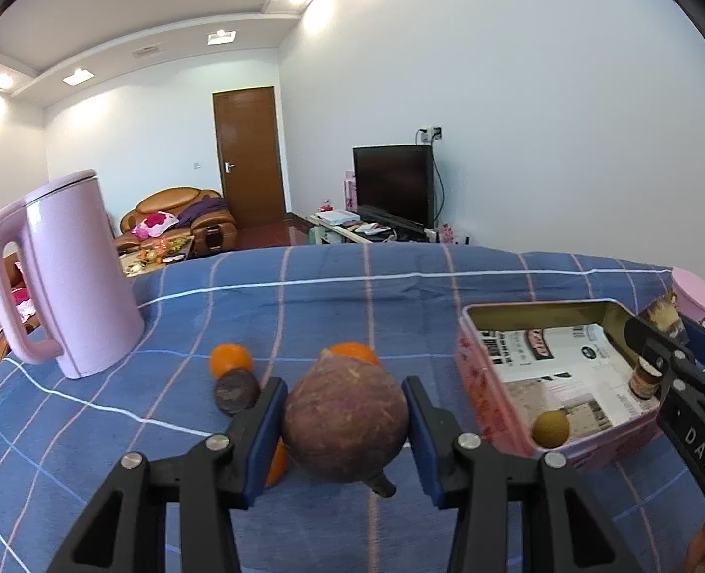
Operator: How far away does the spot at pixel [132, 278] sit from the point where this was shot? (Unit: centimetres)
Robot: It's about 37.0 centimetres away.
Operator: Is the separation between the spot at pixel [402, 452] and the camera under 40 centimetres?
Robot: yes
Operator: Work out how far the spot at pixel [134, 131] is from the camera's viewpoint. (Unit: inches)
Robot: It's roughly 112.2 inches from the lens.
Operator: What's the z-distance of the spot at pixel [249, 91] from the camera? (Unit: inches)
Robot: Its depth is about 135.7 inches.
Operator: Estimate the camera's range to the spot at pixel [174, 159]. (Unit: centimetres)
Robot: That's 329.2 centimetres.
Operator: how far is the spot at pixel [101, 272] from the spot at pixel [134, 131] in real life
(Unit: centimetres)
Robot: About 426.1 centimetres.
